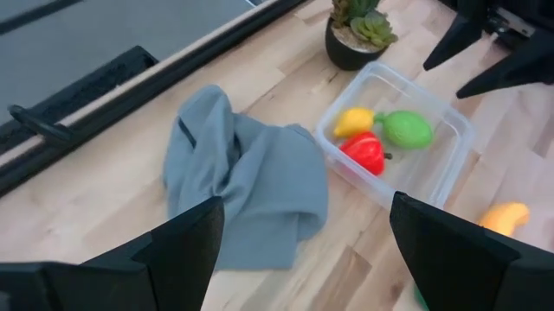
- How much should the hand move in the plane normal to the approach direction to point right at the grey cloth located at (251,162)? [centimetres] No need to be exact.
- 4 centimeters left, then 5 centimeters down
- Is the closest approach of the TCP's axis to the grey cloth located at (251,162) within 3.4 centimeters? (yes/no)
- no
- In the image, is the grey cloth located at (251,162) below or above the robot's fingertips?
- above
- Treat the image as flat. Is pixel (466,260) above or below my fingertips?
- below
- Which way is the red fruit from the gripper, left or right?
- right
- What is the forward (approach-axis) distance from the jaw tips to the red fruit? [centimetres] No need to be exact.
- 23 centimeters
